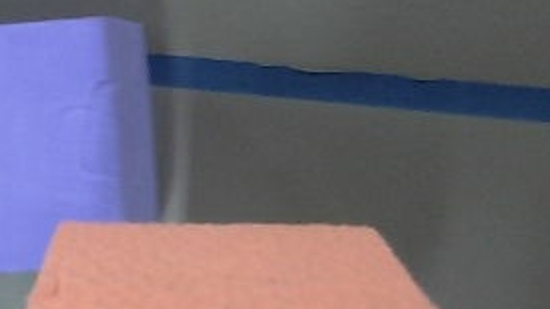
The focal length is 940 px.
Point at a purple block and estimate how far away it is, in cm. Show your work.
Position in the image: (17, 123)
Edge pixels: (10, 24), (29, 270)
Apparent size = sqrt((29 - 10)^2 + (270 - 24)^2) = 247 px
Real size ≈ 5.9 cm
Distance = focal length * real size / apparent size = 940 * 5.9 / 247 = 22.5 cm
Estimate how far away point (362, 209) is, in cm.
28.0
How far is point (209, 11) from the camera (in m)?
0.281
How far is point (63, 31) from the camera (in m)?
0.222
